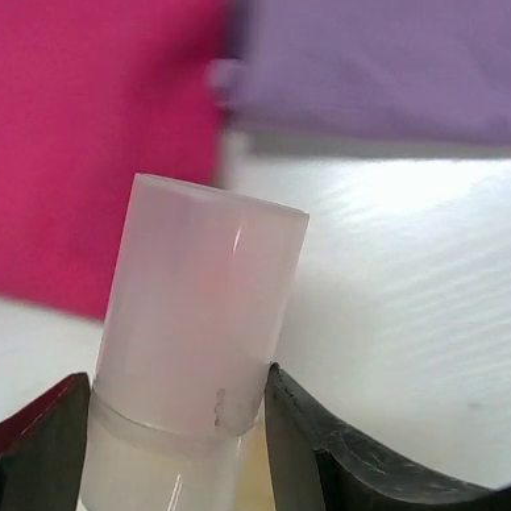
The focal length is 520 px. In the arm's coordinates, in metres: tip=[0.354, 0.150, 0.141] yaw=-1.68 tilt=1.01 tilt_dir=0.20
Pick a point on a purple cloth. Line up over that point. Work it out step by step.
Purple cloth: pixel (490, 70)
Going straight down, the gripper lands at: (177, 384)
Offset right in the picture ≈ 0.090 m
Offset up in the picture ≈ 0.115 m
Picture right, in the arm's axes = (cos(yaw), sin(yaw)) = (cos(-1.68), sin(-1.68)) = (-0.109, -0.994)
Picture up, in the arm's axes = (-sin(yaw), cos(yaw)) = (0.994, -0.109)
Move = offset right * picture right + offset up * picture up = 0.090 * (-0.109, -0.994) + 0.115 * (0.994, -0.109) = (0.105, -0.102) m
Goal = tip + move = (0.354, 0.150) + (0.105, -0.102) = (0.459, 0.048) m
Length of the move = sqrt(0.105^2 + (-0.102)^2) = 0.146 m
Lined up already (within 0.02 m)? 0.146 >= 0.02, so no
